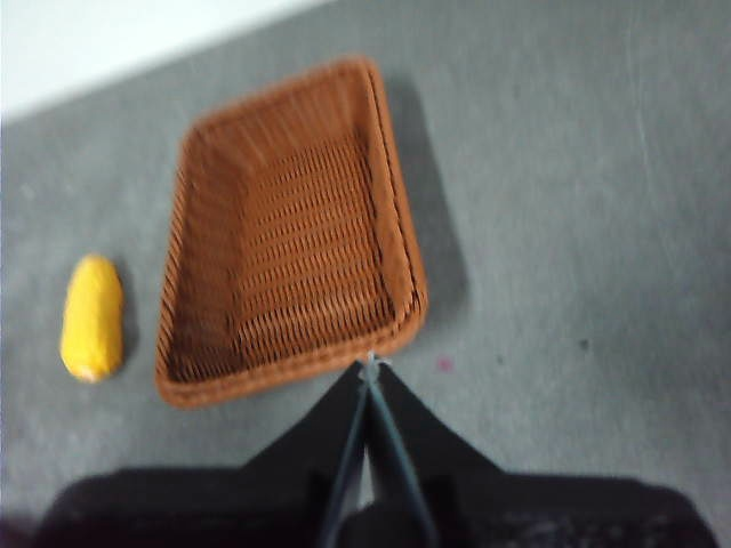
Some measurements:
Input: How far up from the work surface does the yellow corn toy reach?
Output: about 3.0 centimeters
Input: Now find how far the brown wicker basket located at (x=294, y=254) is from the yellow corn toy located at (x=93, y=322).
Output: about 18.4 centimeters
